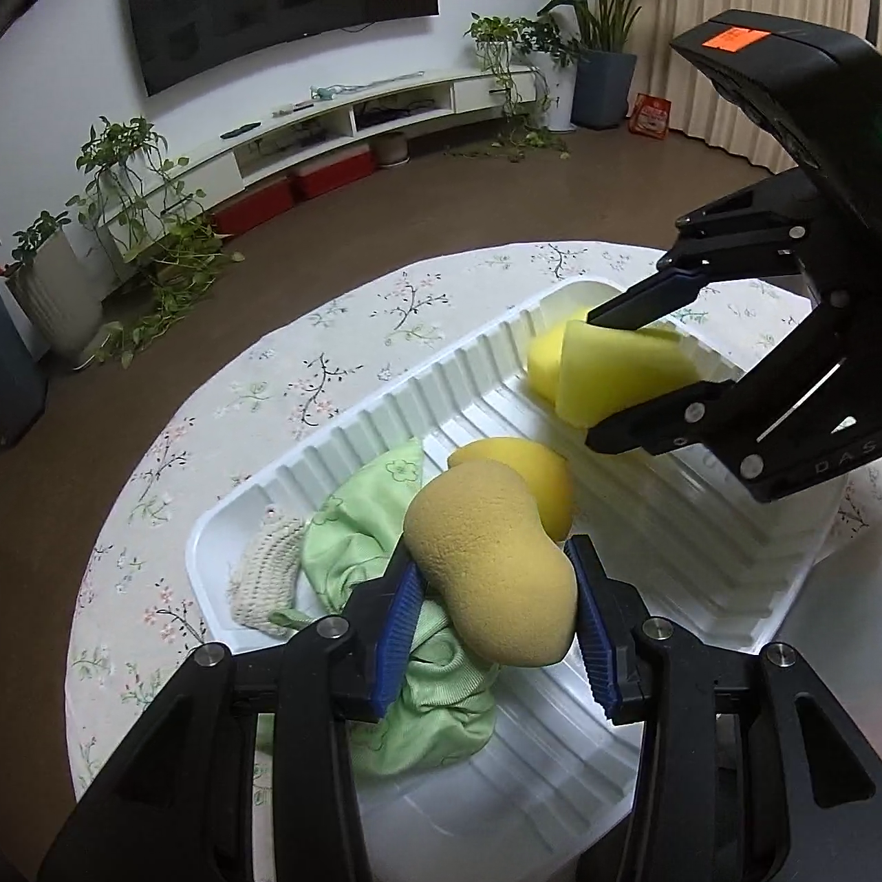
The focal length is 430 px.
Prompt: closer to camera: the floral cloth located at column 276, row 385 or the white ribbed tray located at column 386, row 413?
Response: the white ribbed tray

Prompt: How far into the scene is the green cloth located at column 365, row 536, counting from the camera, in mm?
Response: 141 mm

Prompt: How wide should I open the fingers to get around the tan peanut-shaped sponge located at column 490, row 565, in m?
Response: 0.032 m

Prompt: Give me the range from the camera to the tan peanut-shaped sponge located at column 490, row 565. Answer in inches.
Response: 3.9 in

